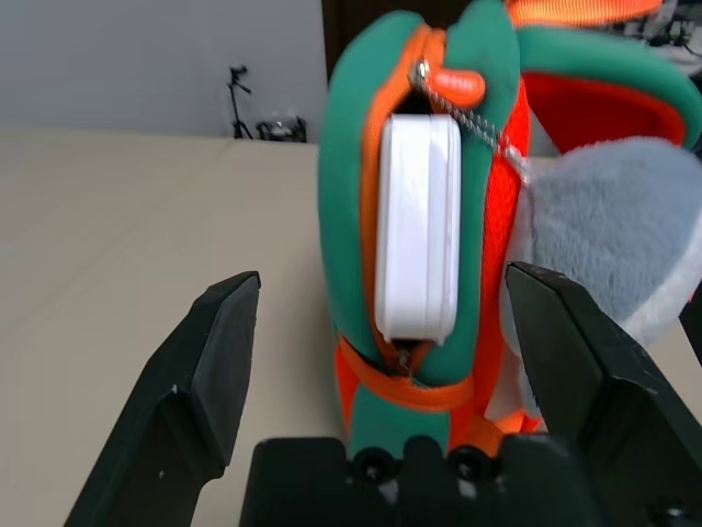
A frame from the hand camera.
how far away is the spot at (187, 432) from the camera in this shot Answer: roughly 0.081 metres
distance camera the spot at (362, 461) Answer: roughly 0.062 metres
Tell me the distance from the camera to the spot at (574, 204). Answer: roughly 0.166 metres
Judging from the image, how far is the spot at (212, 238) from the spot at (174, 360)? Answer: roughly 0.423 metres
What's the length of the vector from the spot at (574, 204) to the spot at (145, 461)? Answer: roughly 0.163 metres
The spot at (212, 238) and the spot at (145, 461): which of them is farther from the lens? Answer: the spot at (212, 238)
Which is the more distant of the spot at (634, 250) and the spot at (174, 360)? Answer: the spot at (634, 250)
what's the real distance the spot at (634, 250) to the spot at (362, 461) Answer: roughly 0.134 metres
